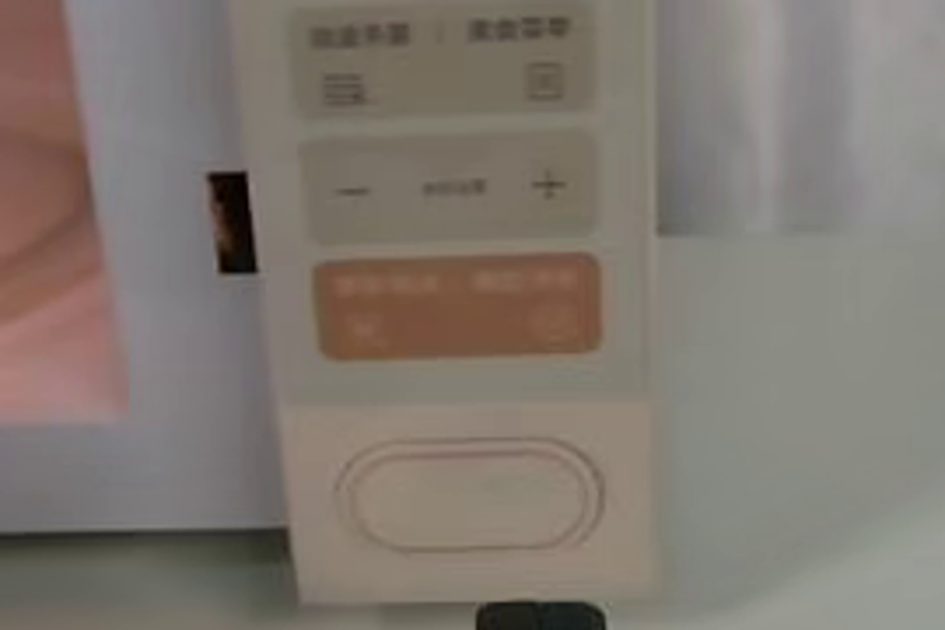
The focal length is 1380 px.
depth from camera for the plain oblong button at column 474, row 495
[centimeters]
30.0 cm
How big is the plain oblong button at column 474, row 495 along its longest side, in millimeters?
57 mm
